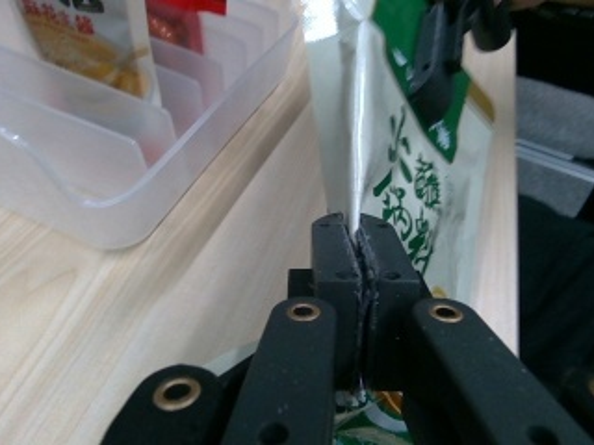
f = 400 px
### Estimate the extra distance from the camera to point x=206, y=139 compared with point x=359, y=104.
About 0.124 m further away.

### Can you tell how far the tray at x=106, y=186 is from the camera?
Somewhere near 0.232 m.

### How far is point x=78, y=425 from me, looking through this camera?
Point x=78, y=425 sits about 0.173 m away.

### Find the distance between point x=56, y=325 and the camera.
0.198 m, roughly.

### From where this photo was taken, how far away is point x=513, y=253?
0.250 m.

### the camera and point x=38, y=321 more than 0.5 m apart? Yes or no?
no

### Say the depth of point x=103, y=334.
Its depth is about 0.197 m.

